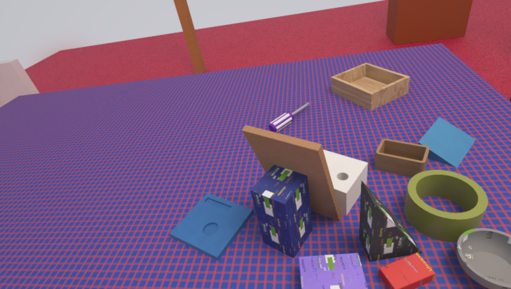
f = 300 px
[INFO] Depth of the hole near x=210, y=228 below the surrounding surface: 0.5cm
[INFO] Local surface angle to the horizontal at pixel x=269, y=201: 89°
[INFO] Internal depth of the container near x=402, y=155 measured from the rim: 3.4cm
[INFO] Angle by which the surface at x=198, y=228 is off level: 0°
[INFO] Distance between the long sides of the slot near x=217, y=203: 1.1cm
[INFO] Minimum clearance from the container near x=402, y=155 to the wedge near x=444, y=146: 1.5cm
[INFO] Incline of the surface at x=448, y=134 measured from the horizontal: 24°
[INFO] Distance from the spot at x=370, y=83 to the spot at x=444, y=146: 31.1cm
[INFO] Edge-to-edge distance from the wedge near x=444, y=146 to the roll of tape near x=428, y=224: 7.2cm
